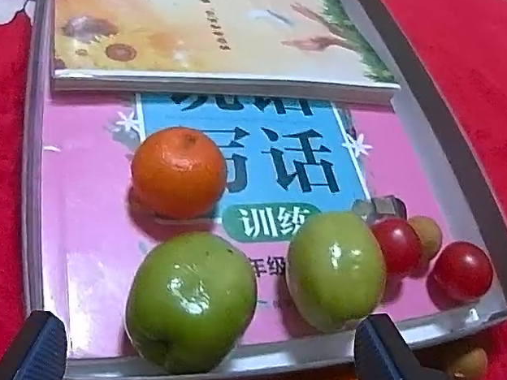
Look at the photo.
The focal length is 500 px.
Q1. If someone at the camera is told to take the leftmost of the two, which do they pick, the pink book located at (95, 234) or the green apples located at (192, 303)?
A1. the pink book

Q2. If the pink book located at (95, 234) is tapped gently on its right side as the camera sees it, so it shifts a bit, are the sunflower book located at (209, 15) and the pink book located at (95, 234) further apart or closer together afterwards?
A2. further apart

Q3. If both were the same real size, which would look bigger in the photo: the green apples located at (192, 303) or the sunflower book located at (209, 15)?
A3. the green apples

